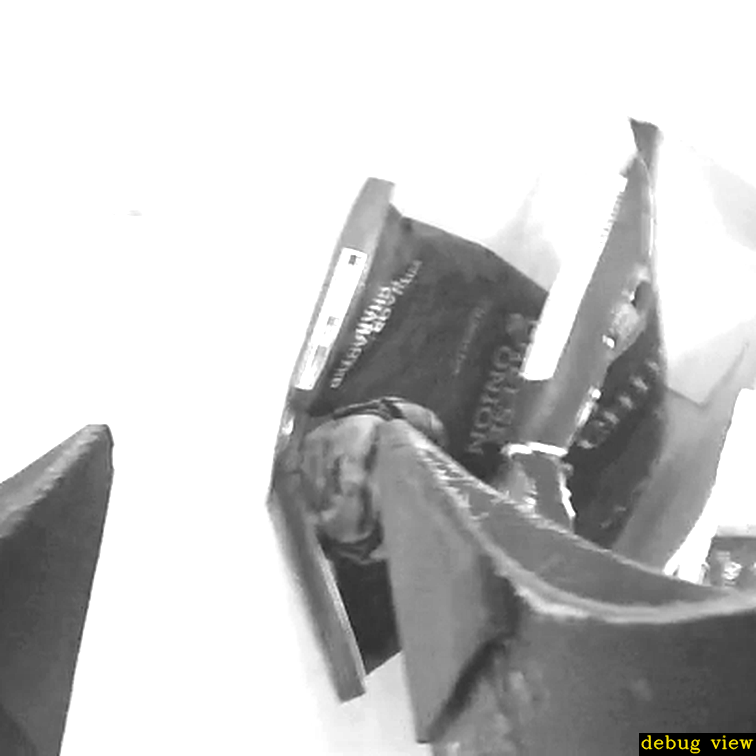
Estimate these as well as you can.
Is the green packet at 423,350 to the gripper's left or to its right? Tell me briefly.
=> Right!
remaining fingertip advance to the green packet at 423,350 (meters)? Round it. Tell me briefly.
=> Something like 0.12 metres.
